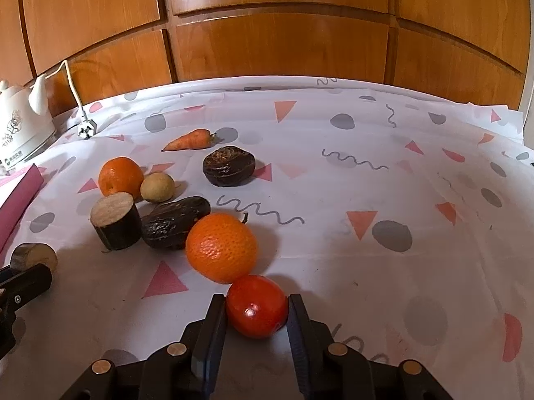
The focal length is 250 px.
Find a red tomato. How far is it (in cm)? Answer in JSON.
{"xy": [257, 307], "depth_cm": 10.7}
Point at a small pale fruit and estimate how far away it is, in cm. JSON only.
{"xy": [157, 189], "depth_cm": 18.5}
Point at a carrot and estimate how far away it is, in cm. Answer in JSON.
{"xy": [200, 139], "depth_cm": 24.5}
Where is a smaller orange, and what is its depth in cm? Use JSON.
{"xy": [121, 173], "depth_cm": 17.9}
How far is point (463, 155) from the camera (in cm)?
23.1
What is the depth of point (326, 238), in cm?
15.9
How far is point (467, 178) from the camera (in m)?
0.201
